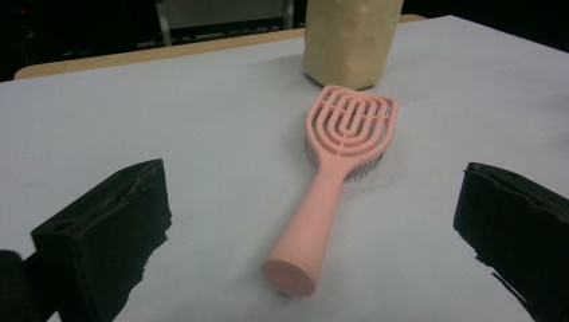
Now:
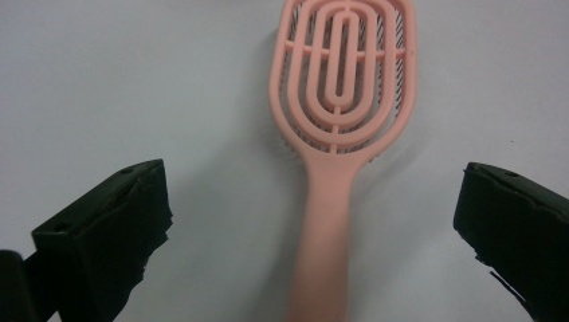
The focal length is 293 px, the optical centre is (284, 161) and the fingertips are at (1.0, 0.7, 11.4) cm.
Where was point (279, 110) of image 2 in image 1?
[310, 129]
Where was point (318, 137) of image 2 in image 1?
[331, 146]
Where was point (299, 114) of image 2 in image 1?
[322, 133]
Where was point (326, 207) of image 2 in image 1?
[328, 177]
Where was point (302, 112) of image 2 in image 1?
[324, 132]
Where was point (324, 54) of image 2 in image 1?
[342, 112]
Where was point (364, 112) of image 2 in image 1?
[361, 139]
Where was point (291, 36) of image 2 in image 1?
[325, 99]
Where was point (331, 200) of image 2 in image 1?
[332, 176]
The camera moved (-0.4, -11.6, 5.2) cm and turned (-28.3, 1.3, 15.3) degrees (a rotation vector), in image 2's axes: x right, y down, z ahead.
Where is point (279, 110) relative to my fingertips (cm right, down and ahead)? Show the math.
Same point in image 1: (310, 129)
Lens distortion: small
With the camera's turn undone = (310, 129) rotated by (28.3, -1.3, -15.3) degrees = (274, -45)
Shift in y = -45 - 110 = -155 px
Pixels from centre = -45 - 161 = -206 px
Depth = (focal length * move down - pixels from centre * move ahead) / shift = (293 * (-11.6) - (-206) * 5.2) / (-155) = (-3398.8 - (-1071.2)) / (-155) = -2327.6 / (-155) = 15.0 cm
Right of the camera = (x - centre x) * depth / focal length = (279 - 284) * 15.0 / 293 = -0.3 cm
Down from the camera = (y - centre y) * depth / focal length = (110 - 161) * 15.0 / 293 = -2.6 cm
Offset = (right, down, depth) - fingertips = (-0.3, -2.6, 15.0) - (1.0, 0.7, 11.4) = (-1.3, -3.3, 3.6) cm
Between the fingers? no
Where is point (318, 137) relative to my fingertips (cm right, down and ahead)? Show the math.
Same point in image 1: (331, 146)
Lens distortion: small
With the camera's turn undone = (331, 146) rotated by (28.3, -1.3, -15.3) degrees = (303, -29)
Shift in y = -29 - 137 = -166 px
Pixels from centre = -29 - 161 = -190 px
Depth = (focal length * move down - pixels from centre * move ahead) / shift = (293 * (-11.6) - (-190) * 5.2) / (-166) = (-3398.8 - (-988)) / (-166) = -2410.8 / (-166) = 14.5 cm
Right of the camera = (x - centre x) * depth / focal length = (318 - 284) * 14.5 / 293 = 1.7 cm
Down from the camera = (y - centre y) * depth / focal length = (137 - 161) * 14.5 / 293 = -1.2 cm
Offset = (right, down, depth) - fingertips = (1.7, -1.2, 14.5) - (1.0, 0.7, 11.4) = (0.7, -1.9, 3.1) cm
Between the fingers? no
